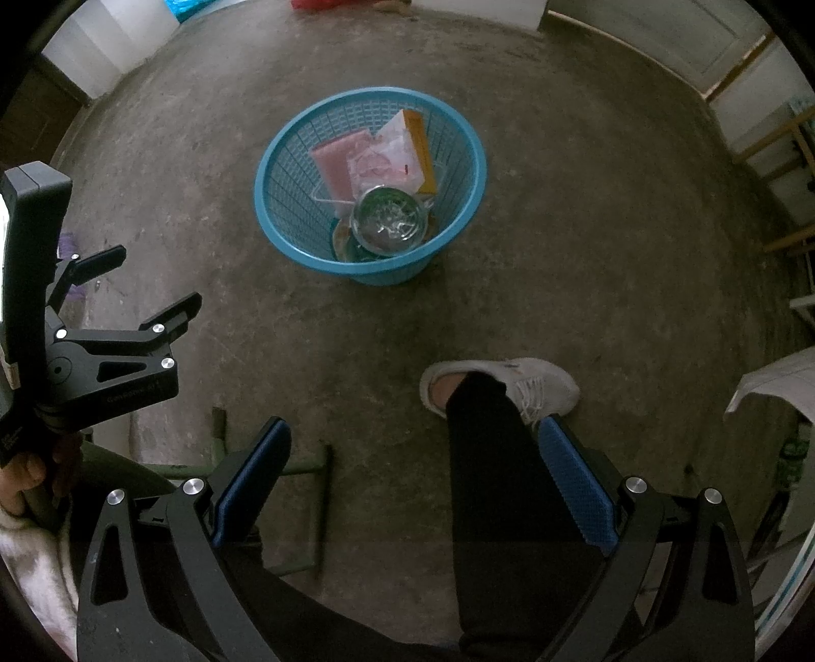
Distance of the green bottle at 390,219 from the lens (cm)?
~27.4 cm
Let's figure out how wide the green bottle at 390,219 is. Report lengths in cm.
~7.1 cm
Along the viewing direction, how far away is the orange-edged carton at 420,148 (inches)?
~12.2 in
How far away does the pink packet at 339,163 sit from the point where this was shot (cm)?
~34.8 cm
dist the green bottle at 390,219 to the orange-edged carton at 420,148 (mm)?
~116 mm
